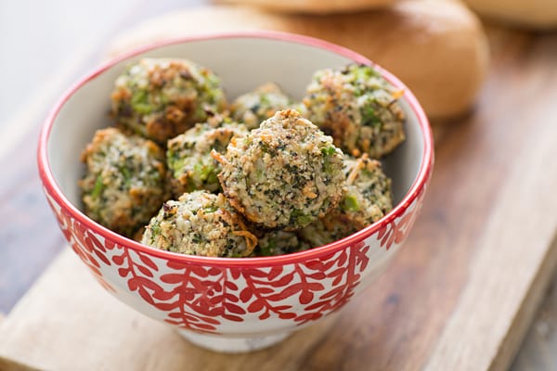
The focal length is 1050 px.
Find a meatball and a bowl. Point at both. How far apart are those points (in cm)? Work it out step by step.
Meatball: at (282, 172), depth ≈ 35.8 cm
Bowl: at (230, 283), depth ≈ 35.8 cm
Gap in the image plane ≈ 4.1 cm
Depth gap = 35.8 − 35.8 = 0.0 cm
Total distance = √(gap in the image plane² + depth gap²) = √(4.1² + 0.0²) = 4.1 cm
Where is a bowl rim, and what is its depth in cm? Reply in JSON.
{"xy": [238, 262], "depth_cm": 35.2}
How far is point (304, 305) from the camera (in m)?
0.375
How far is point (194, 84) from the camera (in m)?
0.423
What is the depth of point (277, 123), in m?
0.366
